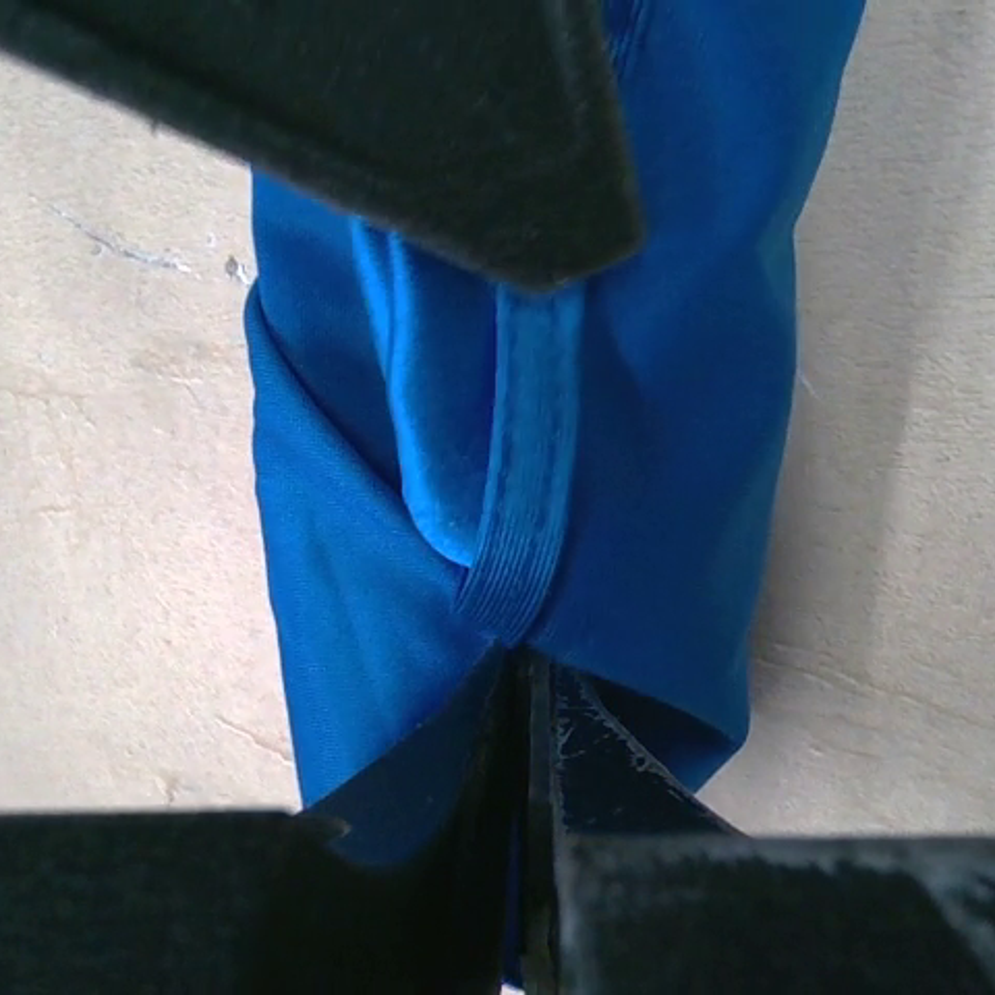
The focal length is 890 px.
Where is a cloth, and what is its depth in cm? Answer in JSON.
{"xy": [515, 446], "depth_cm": 11.7}
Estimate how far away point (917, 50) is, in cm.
11.4
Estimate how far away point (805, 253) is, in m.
0.13
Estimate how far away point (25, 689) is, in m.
0.23
